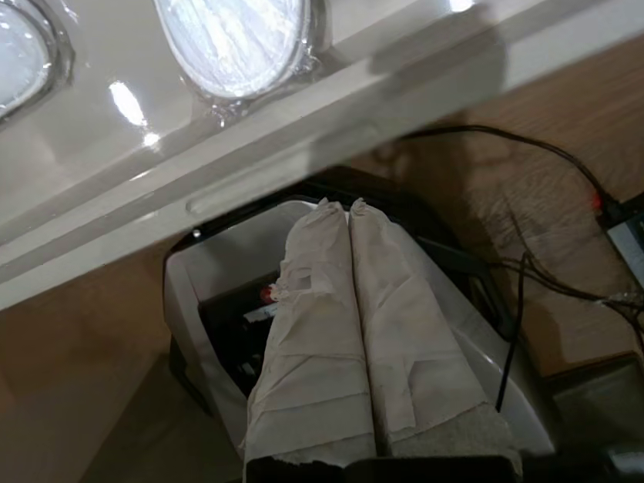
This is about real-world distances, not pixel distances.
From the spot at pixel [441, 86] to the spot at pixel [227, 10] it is 182 mm.
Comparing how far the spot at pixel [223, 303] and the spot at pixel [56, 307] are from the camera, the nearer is the spot at pixel [223, 303].
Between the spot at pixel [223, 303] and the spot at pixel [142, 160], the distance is 342 mm.
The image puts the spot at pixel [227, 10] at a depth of 338 mm.
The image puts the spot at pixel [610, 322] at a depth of 1024 mm.
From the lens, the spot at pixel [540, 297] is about 1018 mm away.
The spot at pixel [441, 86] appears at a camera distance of 232 mm.
